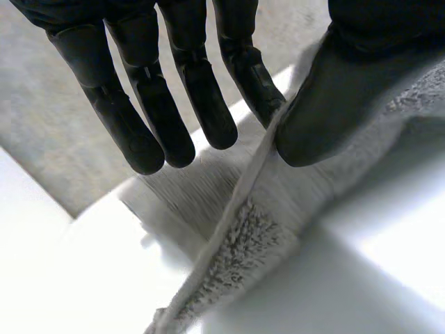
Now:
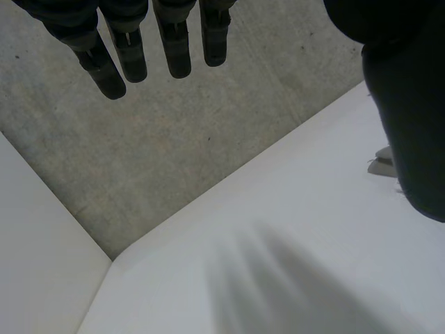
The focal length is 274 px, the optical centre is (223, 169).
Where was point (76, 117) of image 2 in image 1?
[27, 74]
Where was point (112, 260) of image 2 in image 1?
[73, 218]
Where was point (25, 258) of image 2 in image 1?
out of view
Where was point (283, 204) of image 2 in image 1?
[231, 154]
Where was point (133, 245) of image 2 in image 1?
[95, 204]
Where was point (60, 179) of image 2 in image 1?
[13, 138]
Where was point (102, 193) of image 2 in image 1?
[60, 153]
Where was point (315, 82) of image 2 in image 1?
[271, 47]
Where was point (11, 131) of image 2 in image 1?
out of view
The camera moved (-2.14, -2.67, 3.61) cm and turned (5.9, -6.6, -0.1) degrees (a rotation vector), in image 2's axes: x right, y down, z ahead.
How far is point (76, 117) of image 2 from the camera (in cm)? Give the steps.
In image 1: (27, 74)
Lens distortion: small
With the camera's turn undone = (27, 74) rotated by (-5.9, 6.6, 0.1) degrees = (76, 110)
Parallax in y = 110 - 117 = -7 px, too small to triangulate
Depth ≈ 59.8 cm
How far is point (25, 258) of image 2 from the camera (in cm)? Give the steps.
In image 1: out of view, so can't triangulate
Depth ≈ 41.7 cm
